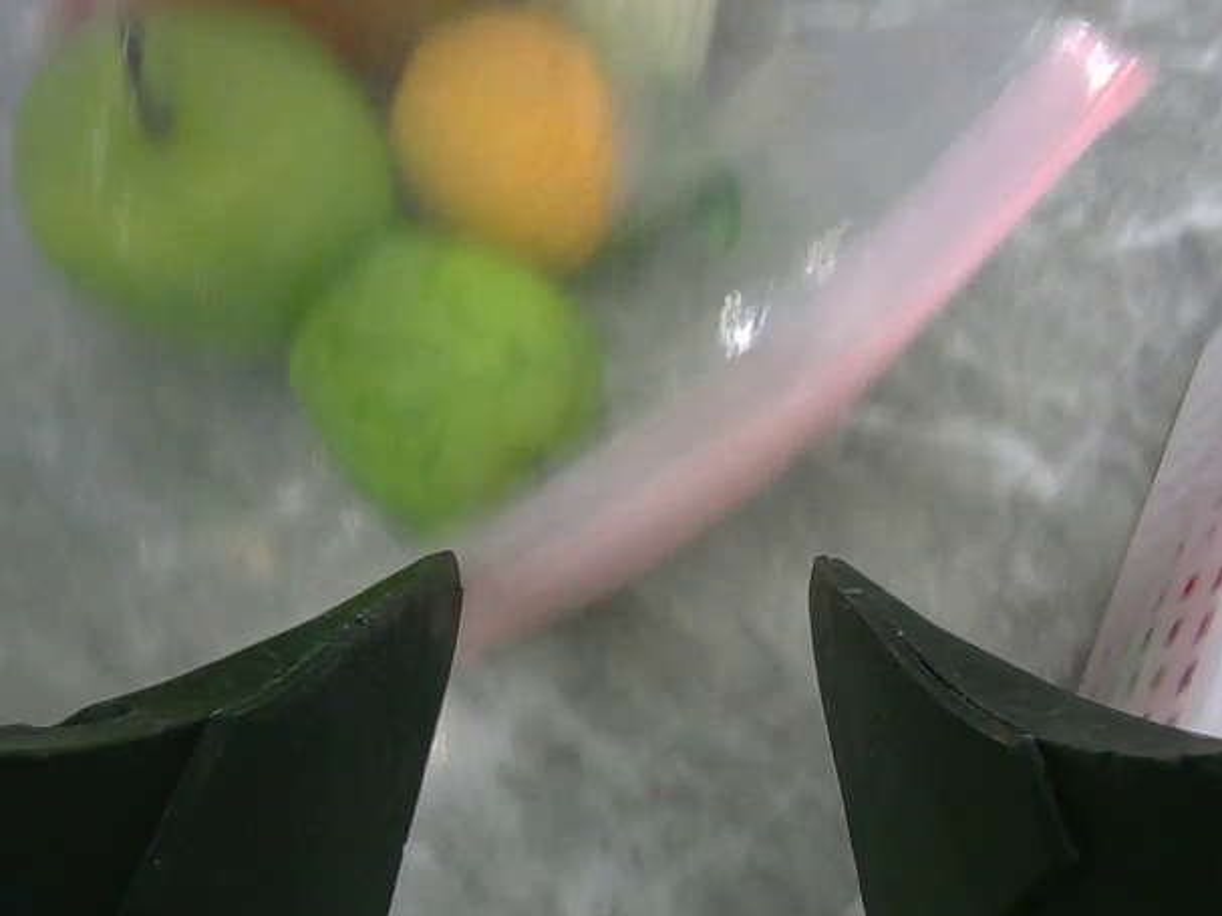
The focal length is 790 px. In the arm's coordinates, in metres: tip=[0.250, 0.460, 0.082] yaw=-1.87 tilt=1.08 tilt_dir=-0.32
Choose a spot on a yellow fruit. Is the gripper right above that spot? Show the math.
Yellow fruit: at (504, 105)
Spot straight below the gripper: (634, 598)
Offset right in the image: about -0.030 m
Offset up in the image: about 0.106 m
Image right, in the arm's axes = (cos(yaw), sin(yaw)) = (cos(-1.87), sin(-1.87)) = (-0.295, -0.956)
Image up, in the arm's axes = (-sin(yaw), cos(yaw)) = (0.956, -0.295)
Move = offset right * image right + offset up * image up = -0.030 * (-0.295, -0.956) + 0.106 * (0.956, -0.295) = (0.110, -0.003) m
Target = tip + move = (0.250, 0.460) + (0.110, -0.003) = (0.360, 0.457) m
Length of the move = sqrt(0.110^2 + (-0.003)^2) = 0.110 m
Lined up (within 0.02 m)? 0.110 >= 0.02, so no
